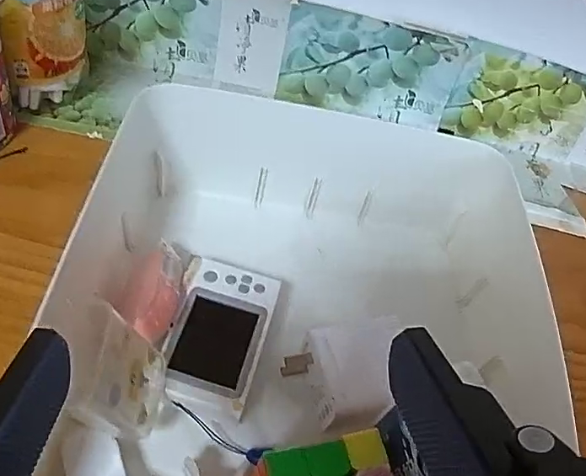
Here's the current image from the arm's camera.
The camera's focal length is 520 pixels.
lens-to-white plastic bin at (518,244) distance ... 29 cm
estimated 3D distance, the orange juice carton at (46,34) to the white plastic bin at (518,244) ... 36 cm
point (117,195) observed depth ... 28 cm
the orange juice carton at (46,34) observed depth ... 34 cm
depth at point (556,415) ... 22 cm
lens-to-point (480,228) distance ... 34 cm
